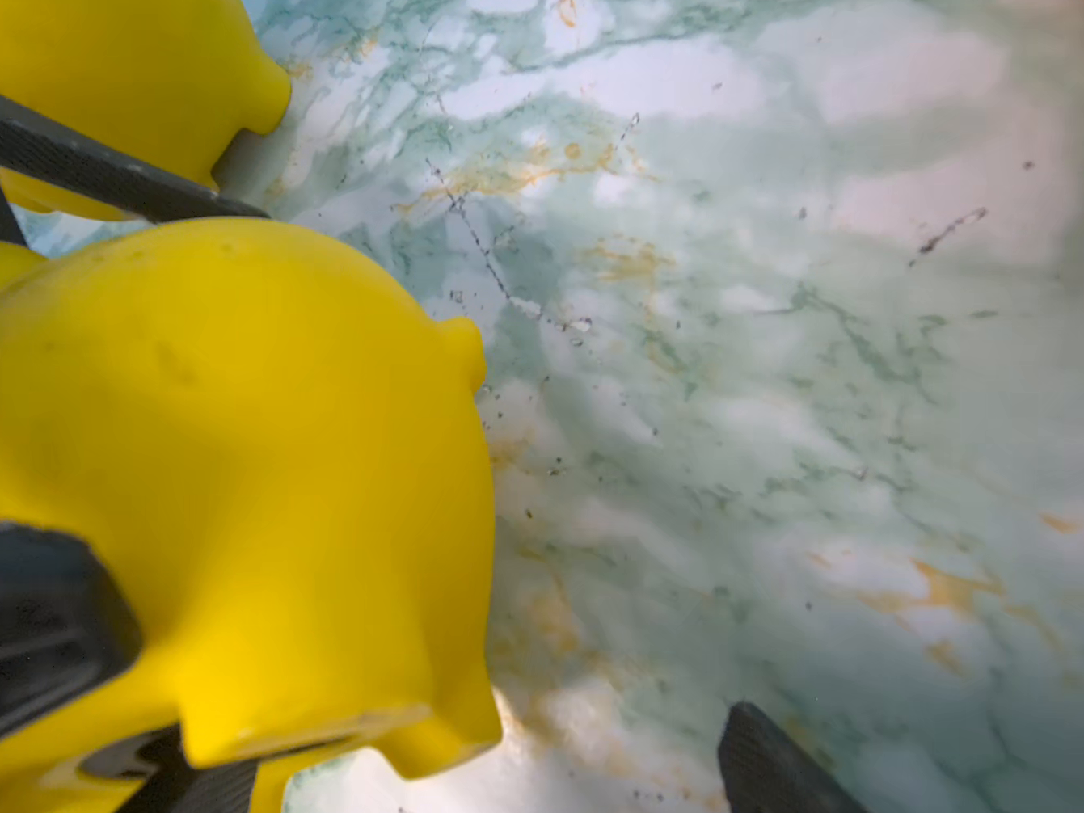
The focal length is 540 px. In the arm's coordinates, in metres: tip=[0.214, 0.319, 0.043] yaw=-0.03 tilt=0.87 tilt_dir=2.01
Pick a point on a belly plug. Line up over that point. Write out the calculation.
Belly plug: at (120, 760)
Spot straight below the gripper: (482, 733)
Offset right in the image ~ -0.033 m
Offset up in the image ~ 0.001 m
Image right, in the arm's axes = (cos(yaw), sin(yaw)) = (cos(-0.03), sin(-0.03)) = (1.000, -0.030)
Image up, in the arm's axes = (-sin(yaw), cos(yaw)) = (0.030, 1.000)
Move = offset right * image right + offset up * image up = -0.033 * (1.000, -0.030) + 0.001 * (0.030, 1.000) = (-0.033, 0.002) m
New position = tip + move = (0.214, 0.319) + (-0.033, 0.002) = (0.181, 0.321) m
Distance to move = sqrt((-0.033)**2 + 0.002**2) = 0.033 m
Lined up to begin with (within 0.02 m)? 0.033 >= 0.02, so no
